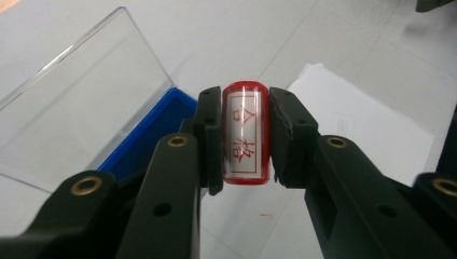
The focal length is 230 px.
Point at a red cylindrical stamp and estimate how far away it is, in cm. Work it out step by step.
Position in the image: (245, 95)
Edges: (245, 81), (245, 183)
Size in pixels = 183 - 81 = 102 px
True size ≈ 4.7 cm
Depth = focal length * true size / size in pixels = 230 * 4.7 / 102 = 10.6 cm
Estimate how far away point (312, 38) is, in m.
0.284
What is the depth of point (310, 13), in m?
0.302
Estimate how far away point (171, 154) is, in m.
0.073
